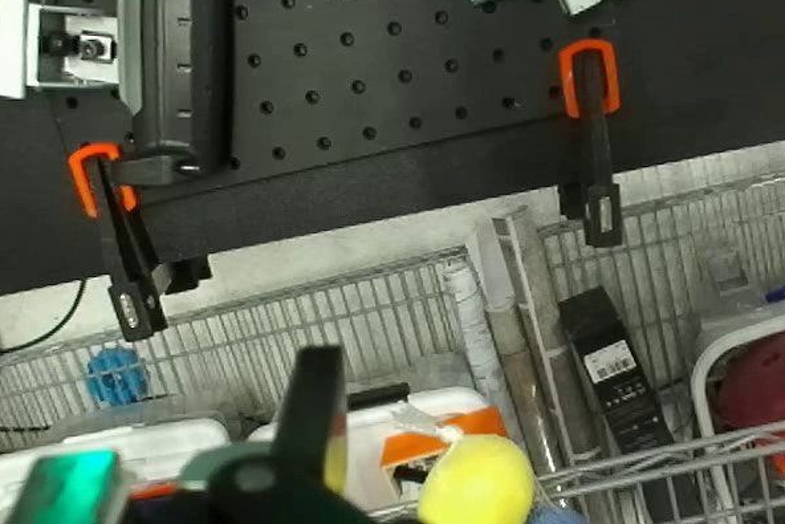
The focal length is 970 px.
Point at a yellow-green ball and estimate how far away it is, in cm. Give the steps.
Position in the image: (479, 486)
Edges: (437, 464), (525, 519)
Size in the image = sqrt((525 - 437)^2 + (519 - 464)^2) = 104 px
Real size: about 6.3 cm
Depth = focal length * real size / size in the image = 970 * 6.3 / 104 = 58.8 cm
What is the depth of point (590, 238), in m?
0.520
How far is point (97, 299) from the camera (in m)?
1.389
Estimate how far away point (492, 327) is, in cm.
118.2
